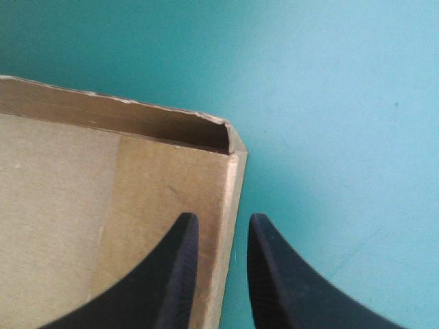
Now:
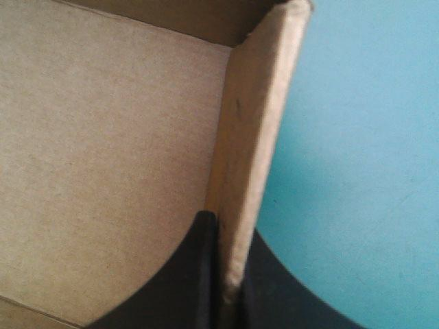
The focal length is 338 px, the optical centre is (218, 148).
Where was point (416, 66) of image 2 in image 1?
[246, 100]
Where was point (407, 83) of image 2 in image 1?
[239, 111]
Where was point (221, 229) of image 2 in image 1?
on the gripper
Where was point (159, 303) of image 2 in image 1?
on the gripper
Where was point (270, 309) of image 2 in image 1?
on the gripper
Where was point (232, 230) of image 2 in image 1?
on the gripper
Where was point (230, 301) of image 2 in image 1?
on the gripper
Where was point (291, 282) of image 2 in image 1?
on the gripper
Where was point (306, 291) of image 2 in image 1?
on the gripper
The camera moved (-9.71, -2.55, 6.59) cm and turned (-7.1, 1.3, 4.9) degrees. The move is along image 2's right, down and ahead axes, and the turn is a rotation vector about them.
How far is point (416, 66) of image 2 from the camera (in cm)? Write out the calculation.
Match in image 1: (246, 100)
Lens distortion: small
Corrected for the turn = (246, 100) rotated by (7.1, -1.3, -4.9) degrees = (233, 54)
Parallax in x = 233 - 416 = -183 px
Pixels from centre = 233 - 218 = 15 px
Depth = (focal length * move right - pixels from centre * move ahead) / parallax = (338 * (-9.71) - 15 * 6.59) / (-183) = (-3281.98 - 98.85) / (-183) = -3380.83 / (-183) = 18.5 cm
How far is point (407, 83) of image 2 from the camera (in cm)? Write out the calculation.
Match in image 1: (239, 111)
Lens distortion: small
Corrected for the turn = (239, 111) rotated by (7.1, -1.3, -4.9) degrees = (227, 67)
Parallax in x = 227 - 407 = -180 px
Pixels from centre = 227 - 218 = 9 px
Depth = (focal length * move right - pixels from centre * move ahead) / parallax = (338 * (-9.71) - 9 * 6.59) / (-180) = (-3281.98 - 59.31) / (-180) = -3341.29 / (-180) = 18.6 cm
